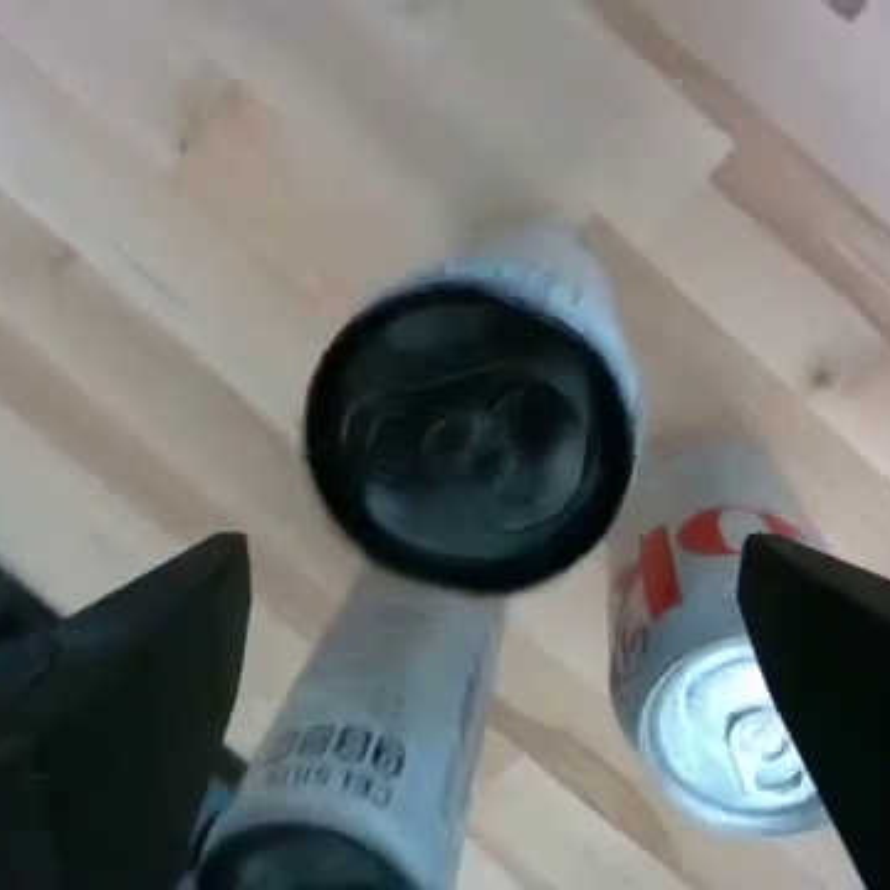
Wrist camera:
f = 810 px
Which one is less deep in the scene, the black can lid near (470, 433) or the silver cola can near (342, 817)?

the black can lid

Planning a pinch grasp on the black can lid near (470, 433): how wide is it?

5.4 cm

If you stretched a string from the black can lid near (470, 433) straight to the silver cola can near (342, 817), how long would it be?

9.2 cm

